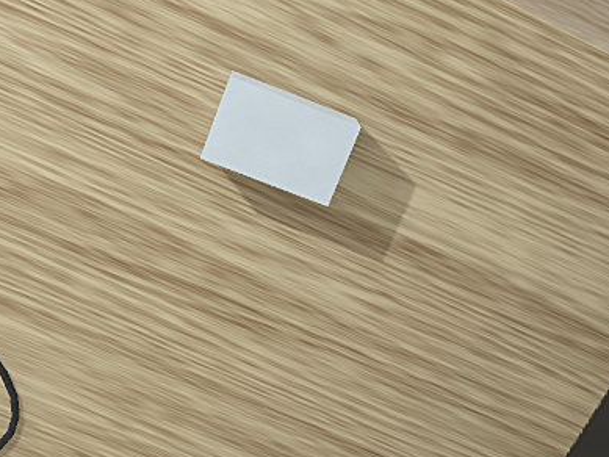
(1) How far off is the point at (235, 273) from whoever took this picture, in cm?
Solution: approx. 45.2 centimeters
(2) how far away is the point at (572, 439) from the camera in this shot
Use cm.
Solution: approx. 48.3 centimeters
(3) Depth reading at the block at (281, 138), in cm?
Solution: approx. 40.6 centimeters
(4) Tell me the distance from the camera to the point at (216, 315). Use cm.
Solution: approx. 45.8 centimeters
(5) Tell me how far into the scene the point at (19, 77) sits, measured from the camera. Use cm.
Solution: approx. 42.3 centimeters
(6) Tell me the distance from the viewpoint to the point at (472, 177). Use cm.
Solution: approx. 44.4 centimeters
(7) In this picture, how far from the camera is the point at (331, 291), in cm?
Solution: approx. 45.6 centimeters
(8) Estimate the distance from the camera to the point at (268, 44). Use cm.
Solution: approx. 42.4 centimeters
